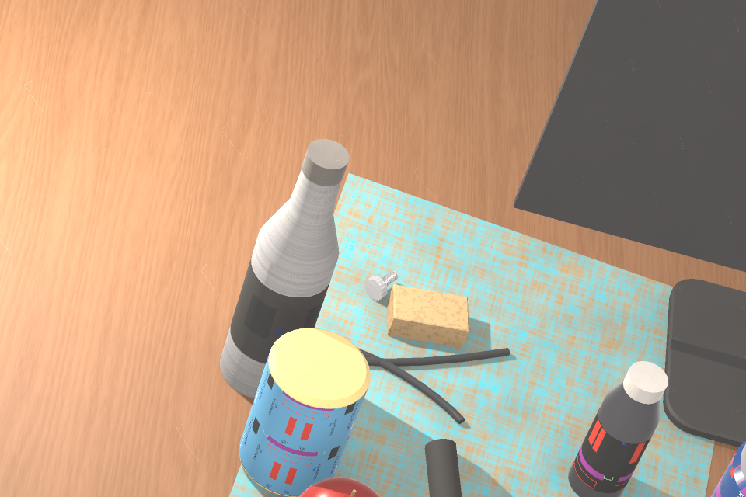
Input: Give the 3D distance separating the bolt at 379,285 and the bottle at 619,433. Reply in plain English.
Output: It's about 0.25 m.
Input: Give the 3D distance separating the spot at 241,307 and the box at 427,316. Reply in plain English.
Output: It's about 0.18 m.
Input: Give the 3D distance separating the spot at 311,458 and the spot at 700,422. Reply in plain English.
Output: It's about 0.35 m.
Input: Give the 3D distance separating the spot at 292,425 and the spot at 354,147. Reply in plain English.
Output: It's about 0.40 m.
